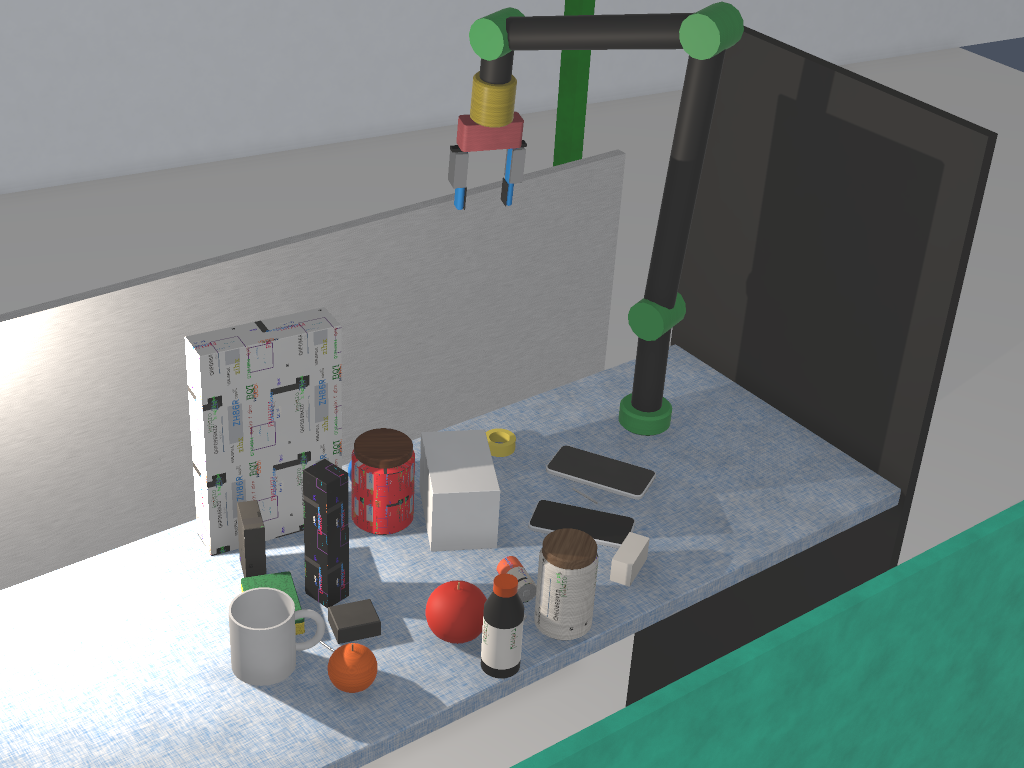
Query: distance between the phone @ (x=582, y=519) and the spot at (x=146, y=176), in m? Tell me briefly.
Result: Estimated: 3.35 m.
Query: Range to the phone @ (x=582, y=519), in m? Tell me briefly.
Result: Close to 2.23 m.
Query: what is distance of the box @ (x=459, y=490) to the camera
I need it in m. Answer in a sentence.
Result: The box @ (x=459, y=490) sits about 2.12 m away.
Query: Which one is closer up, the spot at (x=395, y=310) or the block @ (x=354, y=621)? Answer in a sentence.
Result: Pretty sure it's the block @ (x=354, y=621).
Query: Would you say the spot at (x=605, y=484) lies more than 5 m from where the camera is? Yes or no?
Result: No
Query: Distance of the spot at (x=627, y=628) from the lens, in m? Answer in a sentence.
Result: The depth is 2.07 m.
